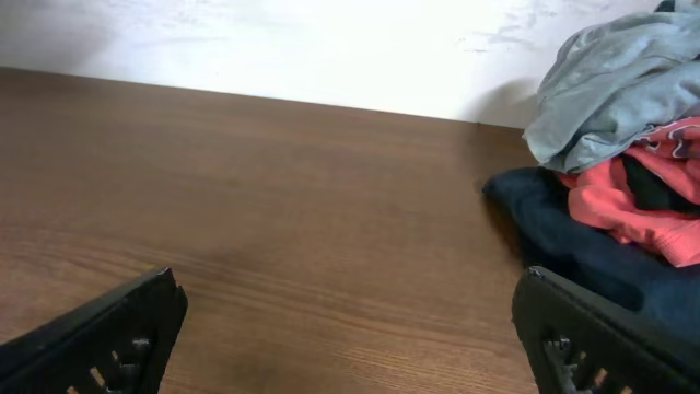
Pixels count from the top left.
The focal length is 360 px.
How far forward is the navy garment at (610,267), measured from the fingertips along where the gripper points? Roughly is fine. Answer in a sentence. The approach depth from the fingertips to the navy garment at (610,267) is about 14 centimetres.
How far forward is the cloth at (620,83), measured from the fingertips along where the gripper points? Roughly is fine. Answer in a sentence. The approach depth from the fingertips to the cloth at (620,83) is about 24 centimetres.
From the wrist camera view, is the navy garment at (610,267) on the gripper's left side? (Y/N) N
Teleop check: in the wrist view, should I jog up or down to line up with the cloth at (620,83), and how far? Roughly is fine. Answer in a sentence. The tool-frame vertical offset from the gripper line to the cloth at (620,83) comes out to 3 centimetres up.
left or right for the cloth at (620,83)
Answer in a sentence. The cloth at (620,83) lies to the gripper's right.
